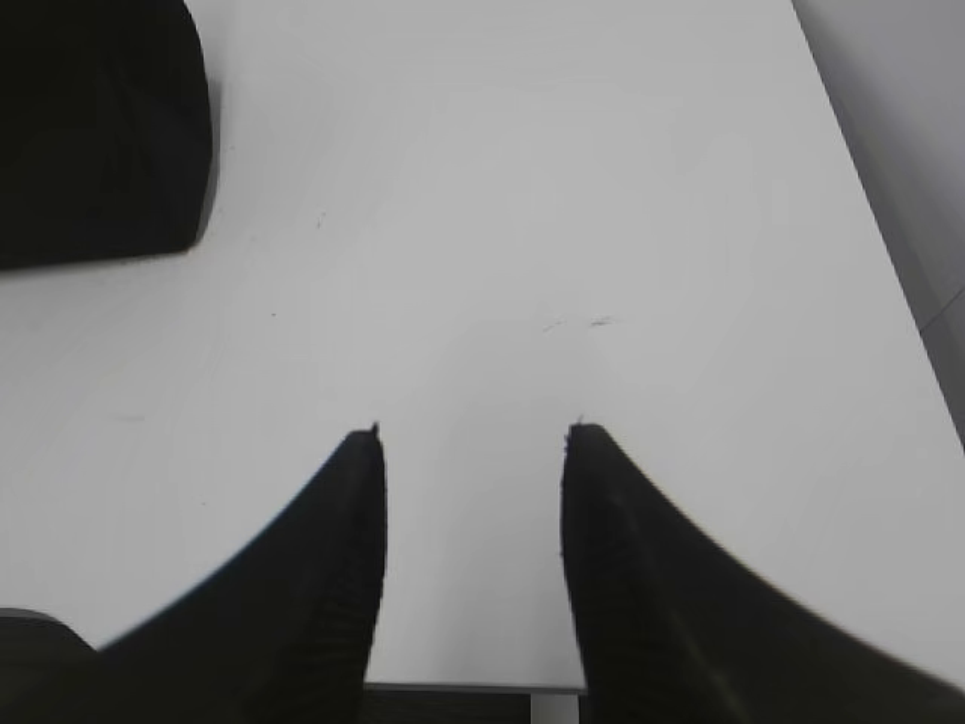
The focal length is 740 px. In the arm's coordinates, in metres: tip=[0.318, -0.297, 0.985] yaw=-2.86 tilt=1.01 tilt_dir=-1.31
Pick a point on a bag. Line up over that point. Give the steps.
Bag: at (91, 136)
Going straight down, the gripper lands at: (454, 689)
Error right in the image ≈ -0.168 m
Error up in the image ≈ 0.219 m
Image right, in the arm's axes = (cos(yaw), sin(yaw)) = (cos(-2.86), sin(-2.86)) = (-0.961, -0.278)
Image up, in the arm's axes = (-sin(yaw), cos(yaw)) = (0.278, -0.961)
Move = error right × image right + error up × image up = -0.168 × (-0.961, -0.278) + 0.219 × (0.278, -0.961) = (0.222, -0.164) m
Target = tip + move = (0.318, -0.297) + (0.222, -0.164) = (0.540, -0.461) m
Length of the move = √(0.222² + (-0.164)²) = 0.276 m
Lined up before the move (within 0.02 m)? 0.276 ≥ 0.02, so no
